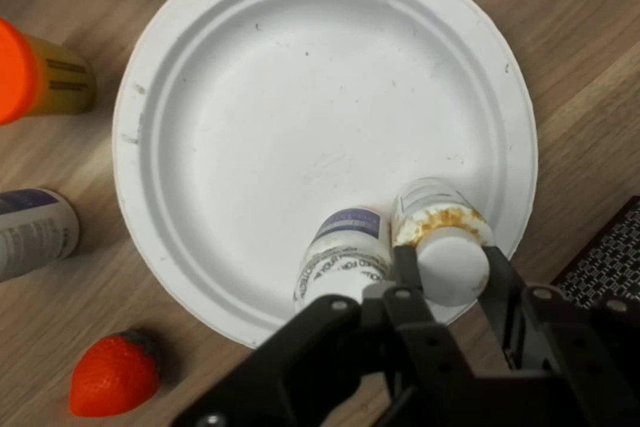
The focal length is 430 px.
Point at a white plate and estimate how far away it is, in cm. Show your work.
Location: (309, 107)
Opposite edges: (114, 173), (537, 173)
Size in the image = 537 - 114 = 423 px
Actual size: about 22.2 cm
Distance = focal length * actual size / size in the image = 430 * 22.2 / 423 = 22.6 cm
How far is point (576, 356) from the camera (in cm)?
9.3
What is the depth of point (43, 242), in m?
0.24
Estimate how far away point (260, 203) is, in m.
0.25
